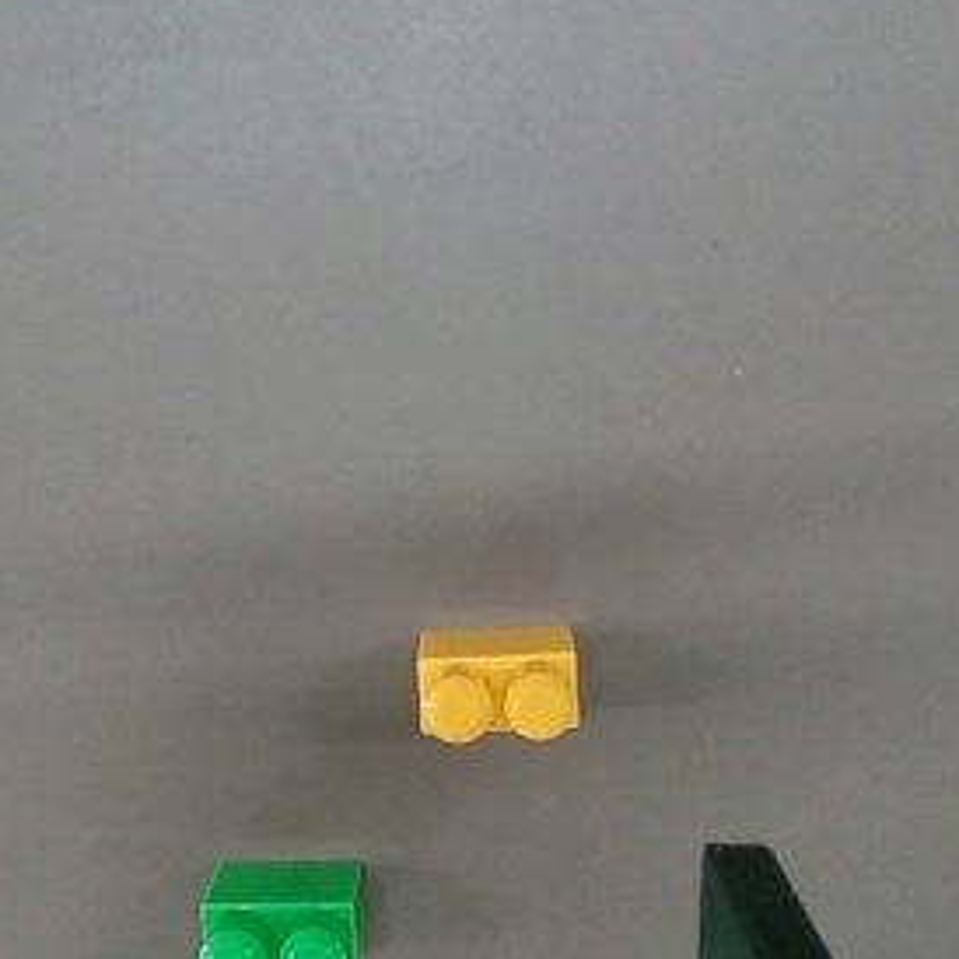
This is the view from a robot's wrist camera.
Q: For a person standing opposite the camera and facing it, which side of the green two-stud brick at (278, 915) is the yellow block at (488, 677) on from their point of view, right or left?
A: left
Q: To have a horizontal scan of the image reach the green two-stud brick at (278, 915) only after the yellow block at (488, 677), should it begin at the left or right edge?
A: right
